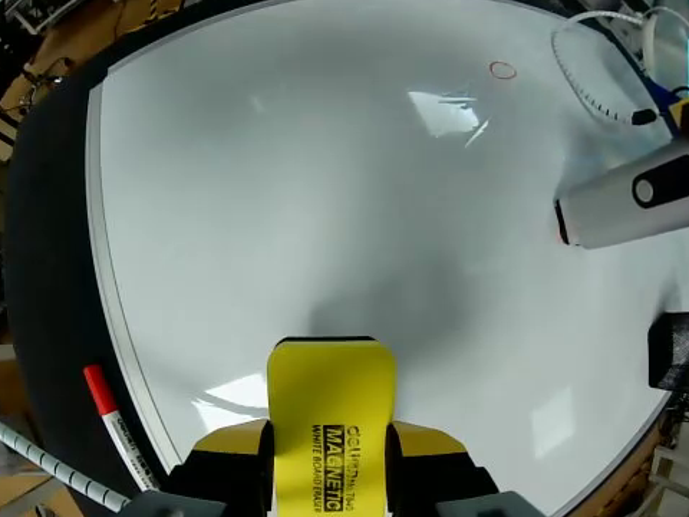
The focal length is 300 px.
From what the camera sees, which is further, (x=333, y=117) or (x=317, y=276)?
(x=333, y=117)

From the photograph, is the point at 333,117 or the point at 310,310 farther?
the point at 333,117

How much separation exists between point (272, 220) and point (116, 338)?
134 mm

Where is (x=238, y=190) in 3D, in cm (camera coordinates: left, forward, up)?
(6.6, 18.2, 4.5)

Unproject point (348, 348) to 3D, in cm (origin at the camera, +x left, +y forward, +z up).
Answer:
(-0.1, 9.8, -3.0)

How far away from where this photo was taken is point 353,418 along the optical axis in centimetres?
9.3

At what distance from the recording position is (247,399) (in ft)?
0.52

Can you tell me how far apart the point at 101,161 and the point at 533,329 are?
0.36 metres

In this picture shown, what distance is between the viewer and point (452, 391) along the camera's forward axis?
17.0cm

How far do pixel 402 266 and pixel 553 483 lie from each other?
0.24 metres

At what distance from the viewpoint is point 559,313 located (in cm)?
18.6

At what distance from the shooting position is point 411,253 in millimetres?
183

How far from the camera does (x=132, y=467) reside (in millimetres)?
135

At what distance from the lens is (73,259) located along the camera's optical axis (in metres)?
0.17

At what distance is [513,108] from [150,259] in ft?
1.02

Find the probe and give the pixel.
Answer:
(668, 190)

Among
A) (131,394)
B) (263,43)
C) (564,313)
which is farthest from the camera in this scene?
(263,43)

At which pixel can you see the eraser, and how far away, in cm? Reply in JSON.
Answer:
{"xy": [332, 447], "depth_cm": 9.0}

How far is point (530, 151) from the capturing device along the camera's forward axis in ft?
0.69
